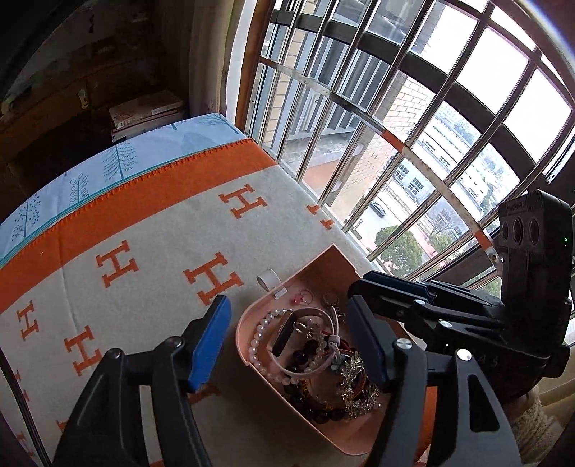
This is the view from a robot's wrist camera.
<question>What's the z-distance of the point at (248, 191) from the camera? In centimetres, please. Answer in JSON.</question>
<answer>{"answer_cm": 28.6}</answer>
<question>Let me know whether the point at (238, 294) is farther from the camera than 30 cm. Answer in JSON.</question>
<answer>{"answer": false}</answer>
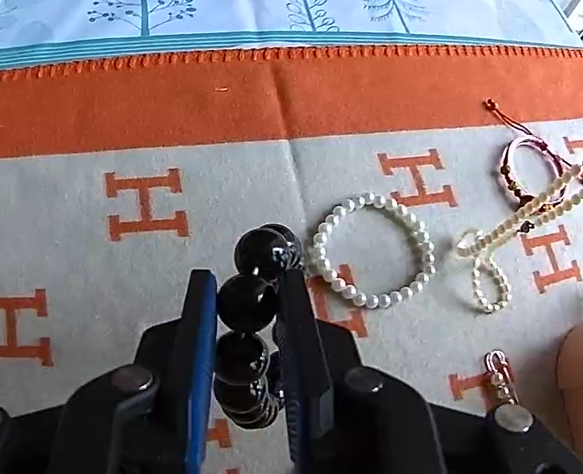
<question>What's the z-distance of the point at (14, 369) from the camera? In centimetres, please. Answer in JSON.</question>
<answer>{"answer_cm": 23.0}</answer>
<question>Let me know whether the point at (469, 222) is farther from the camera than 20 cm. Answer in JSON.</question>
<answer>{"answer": true}</answer>
